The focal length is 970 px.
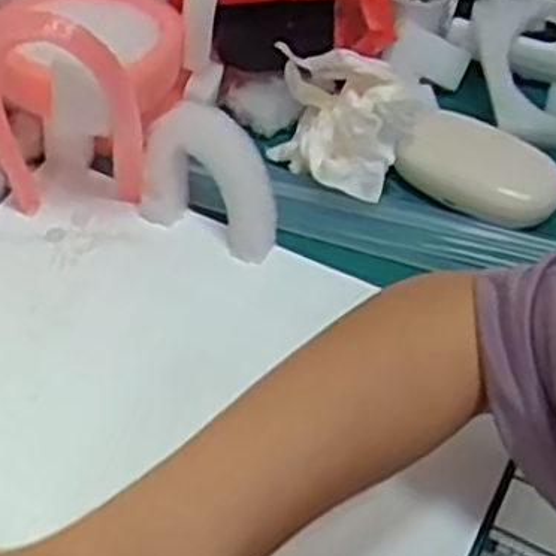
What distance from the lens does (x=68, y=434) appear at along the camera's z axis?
44.4cm

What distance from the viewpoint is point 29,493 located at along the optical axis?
42.9 centimetres

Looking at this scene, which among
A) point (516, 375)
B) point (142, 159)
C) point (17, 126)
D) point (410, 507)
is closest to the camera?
point (516, 375)

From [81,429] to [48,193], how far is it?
0.504ft

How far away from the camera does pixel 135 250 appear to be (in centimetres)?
51.2

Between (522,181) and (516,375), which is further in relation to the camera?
(522,181)

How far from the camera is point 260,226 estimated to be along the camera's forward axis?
506 mm

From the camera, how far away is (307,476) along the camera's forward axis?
11.69 inches

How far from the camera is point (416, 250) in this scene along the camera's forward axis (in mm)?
521

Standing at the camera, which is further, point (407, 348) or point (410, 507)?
point (410, 507)

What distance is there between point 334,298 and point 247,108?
0.473 feet

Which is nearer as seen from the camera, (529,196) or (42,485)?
(42,485)

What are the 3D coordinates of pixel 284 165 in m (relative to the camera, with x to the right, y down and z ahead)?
(0.004, -0.066, 0.560)

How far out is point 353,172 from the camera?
52.0cm

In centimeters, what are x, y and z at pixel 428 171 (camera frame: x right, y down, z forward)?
(8.2, -5.9, 53.1)

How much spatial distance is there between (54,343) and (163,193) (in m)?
0.100

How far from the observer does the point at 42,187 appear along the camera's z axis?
554 mm

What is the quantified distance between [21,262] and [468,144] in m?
0.251

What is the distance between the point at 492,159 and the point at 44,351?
26.2cm

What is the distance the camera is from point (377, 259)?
0.518 meters

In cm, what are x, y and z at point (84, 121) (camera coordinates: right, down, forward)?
(-9.7, -7.8, 48.1)

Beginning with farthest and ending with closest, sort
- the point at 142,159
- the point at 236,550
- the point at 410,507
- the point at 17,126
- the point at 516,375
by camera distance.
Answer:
the point at 17,126
the point at 142,159
the point at 410,507
the point at 516,375
the point at 236,550

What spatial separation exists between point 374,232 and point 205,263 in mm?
93
